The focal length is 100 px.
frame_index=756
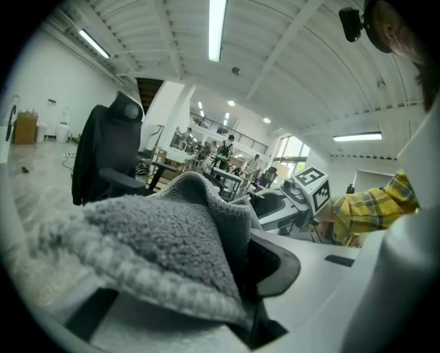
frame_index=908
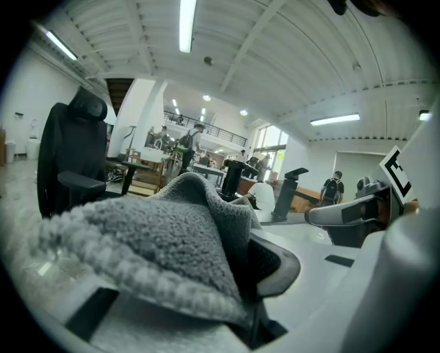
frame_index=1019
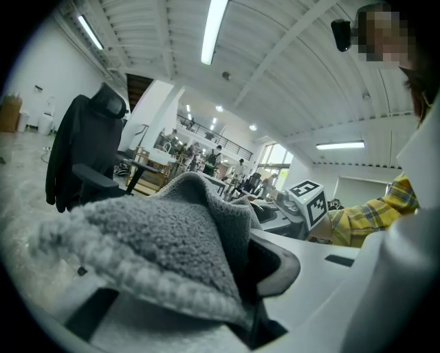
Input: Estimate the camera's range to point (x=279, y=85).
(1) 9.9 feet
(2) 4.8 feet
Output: 2
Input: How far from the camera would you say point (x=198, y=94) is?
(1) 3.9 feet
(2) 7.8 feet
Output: 2
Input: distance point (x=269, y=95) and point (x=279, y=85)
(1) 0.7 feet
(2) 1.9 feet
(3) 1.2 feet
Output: 3
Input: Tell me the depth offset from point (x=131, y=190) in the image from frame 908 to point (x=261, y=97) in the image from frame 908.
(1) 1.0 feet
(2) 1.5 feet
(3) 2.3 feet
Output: 3
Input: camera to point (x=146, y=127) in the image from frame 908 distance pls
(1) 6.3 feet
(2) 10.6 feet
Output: 1
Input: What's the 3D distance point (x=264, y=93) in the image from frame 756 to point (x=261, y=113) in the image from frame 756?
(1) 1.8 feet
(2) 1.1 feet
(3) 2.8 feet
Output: 1
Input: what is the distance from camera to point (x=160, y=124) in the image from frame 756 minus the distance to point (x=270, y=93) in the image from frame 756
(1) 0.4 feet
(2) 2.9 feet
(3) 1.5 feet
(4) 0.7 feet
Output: 2
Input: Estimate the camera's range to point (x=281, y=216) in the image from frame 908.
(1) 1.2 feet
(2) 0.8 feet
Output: 1
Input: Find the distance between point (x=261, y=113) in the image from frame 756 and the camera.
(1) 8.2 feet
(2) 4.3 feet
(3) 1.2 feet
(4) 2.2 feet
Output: 1
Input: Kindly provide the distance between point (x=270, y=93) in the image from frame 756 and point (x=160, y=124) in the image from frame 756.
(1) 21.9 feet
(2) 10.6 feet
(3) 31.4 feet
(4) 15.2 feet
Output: 2
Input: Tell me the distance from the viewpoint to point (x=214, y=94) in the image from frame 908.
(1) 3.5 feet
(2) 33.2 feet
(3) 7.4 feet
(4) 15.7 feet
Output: 3
